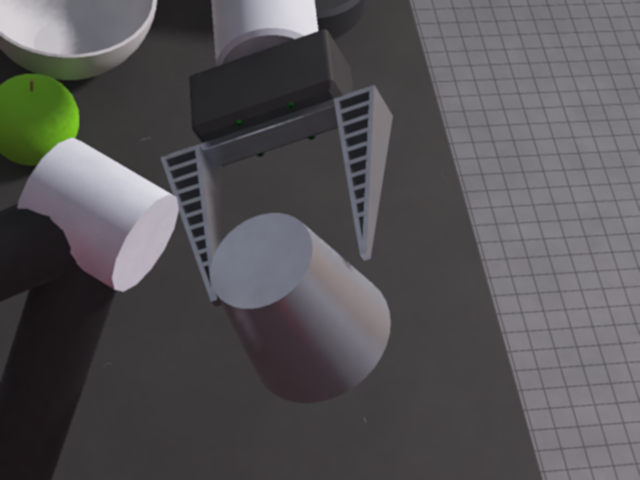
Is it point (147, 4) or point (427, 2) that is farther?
point (427, 2)

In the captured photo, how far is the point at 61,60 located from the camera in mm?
1285

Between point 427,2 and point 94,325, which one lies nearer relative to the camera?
point 94,325

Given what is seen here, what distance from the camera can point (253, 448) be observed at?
1.157m

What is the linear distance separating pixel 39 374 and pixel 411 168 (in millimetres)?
472

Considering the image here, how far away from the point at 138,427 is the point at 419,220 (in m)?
0.278

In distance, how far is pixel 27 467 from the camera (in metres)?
0.963

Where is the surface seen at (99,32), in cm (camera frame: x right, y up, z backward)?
(-17.5, 16.4, -137.7)

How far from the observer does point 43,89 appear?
125.3cm

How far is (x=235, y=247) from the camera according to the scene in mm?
953

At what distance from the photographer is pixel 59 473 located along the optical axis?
112.8 centimetres

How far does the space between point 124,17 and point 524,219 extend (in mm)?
1136

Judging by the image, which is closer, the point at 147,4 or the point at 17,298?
the point at 17,298

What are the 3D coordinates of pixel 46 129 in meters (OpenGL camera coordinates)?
(-0.196, 0.079, -1.246)

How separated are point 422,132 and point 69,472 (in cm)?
40.6

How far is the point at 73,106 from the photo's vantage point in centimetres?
126.6

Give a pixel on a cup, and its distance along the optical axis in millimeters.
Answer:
[299,309], 931 millimeters

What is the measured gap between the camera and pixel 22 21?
136.8 centimetres
